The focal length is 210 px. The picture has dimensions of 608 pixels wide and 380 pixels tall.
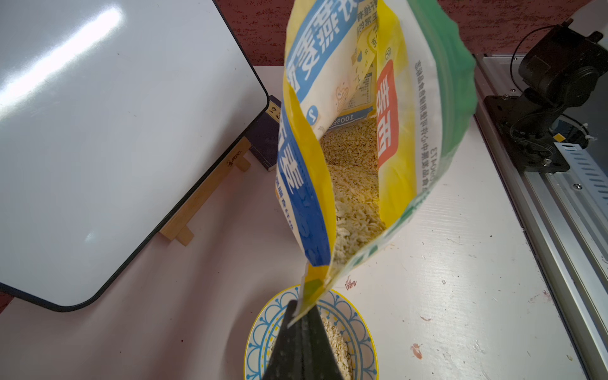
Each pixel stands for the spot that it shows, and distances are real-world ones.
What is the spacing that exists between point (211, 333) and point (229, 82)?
357mm

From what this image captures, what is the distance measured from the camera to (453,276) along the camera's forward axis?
0.274 metres

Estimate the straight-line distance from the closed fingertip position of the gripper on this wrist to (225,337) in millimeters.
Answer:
219

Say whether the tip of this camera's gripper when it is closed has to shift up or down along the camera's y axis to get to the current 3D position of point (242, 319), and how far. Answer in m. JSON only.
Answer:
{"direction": "down", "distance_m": 0.103}

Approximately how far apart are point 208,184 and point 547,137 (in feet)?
1.885

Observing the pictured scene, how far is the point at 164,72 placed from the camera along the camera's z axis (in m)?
0.295

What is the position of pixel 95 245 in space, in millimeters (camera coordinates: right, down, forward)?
(-234, 61, 242)

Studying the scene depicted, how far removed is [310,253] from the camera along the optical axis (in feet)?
0.331

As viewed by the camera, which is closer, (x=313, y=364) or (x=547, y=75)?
(x=313, y=364)

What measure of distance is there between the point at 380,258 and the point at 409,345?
0.306ft

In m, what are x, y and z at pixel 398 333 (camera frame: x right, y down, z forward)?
(0.111, 0.156, 0.245)

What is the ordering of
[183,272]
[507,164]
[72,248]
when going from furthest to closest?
[507,164]
[183,272]
[72,248]

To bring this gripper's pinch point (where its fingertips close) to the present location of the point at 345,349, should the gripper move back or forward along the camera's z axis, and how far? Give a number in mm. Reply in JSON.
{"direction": "forward", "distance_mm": 128}

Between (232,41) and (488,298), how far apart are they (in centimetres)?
52.1

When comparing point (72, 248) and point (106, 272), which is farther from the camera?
point (106, 272)

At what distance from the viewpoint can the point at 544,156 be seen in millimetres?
356

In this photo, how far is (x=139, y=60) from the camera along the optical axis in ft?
0.897

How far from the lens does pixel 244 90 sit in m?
0.398

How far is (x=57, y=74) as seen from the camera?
0.724 feet

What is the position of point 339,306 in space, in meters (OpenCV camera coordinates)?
(0.039, 0.118, 0.226)

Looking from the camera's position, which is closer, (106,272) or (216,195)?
(106,272)

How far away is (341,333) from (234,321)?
0.131m

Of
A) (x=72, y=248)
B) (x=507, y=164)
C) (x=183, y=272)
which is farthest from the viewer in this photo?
(x=507, y=164)

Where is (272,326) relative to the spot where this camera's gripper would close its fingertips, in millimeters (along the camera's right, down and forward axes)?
(-31, 86, 129)

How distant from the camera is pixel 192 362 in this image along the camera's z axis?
0.244 m

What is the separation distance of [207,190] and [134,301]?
0.167m

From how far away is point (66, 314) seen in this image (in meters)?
0.286
